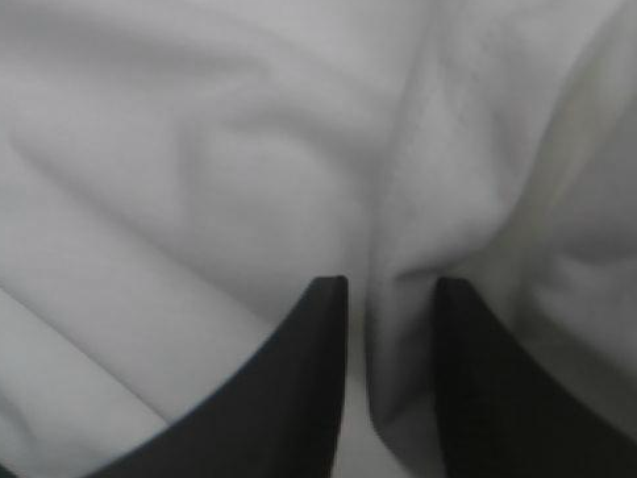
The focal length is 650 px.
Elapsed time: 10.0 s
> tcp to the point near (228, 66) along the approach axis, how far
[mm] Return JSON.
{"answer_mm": 40}
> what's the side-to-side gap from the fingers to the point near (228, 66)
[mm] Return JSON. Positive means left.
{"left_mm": 36}
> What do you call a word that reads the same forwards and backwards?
A word that reads the same in both directions is called a palindrome.
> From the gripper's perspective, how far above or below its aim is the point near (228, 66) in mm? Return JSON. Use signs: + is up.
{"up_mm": 40}
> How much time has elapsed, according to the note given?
The elapsed time is 10.0 s.
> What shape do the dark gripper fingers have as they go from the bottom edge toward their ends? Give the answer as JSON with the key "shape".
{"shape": "tapered"}
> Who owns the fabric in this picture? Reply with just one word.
Unknown
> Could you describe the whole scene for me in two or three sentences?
Soft, pale grey or white fabric fills almost the entire view, with loose folds and creases running across it. Two dark, blurry gripper fingers reach in from the bottom edge. The picture is close up and rather out of focus.
